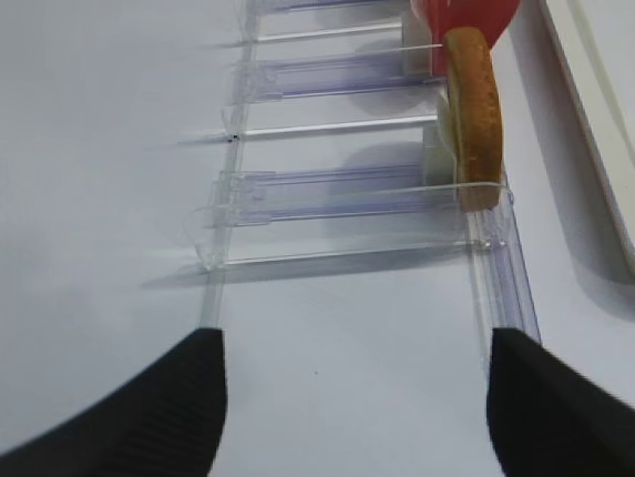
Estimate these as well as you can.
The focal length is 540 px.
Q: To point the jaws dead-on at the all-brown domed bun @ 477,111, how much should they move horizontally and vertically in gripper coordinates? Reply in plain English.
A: You'd move 5.8 centimetres right and 3.3 centimetres up.
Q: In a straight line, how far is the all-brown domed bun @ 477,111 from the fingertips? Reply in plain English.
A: Roughly 17.2 centimetres.
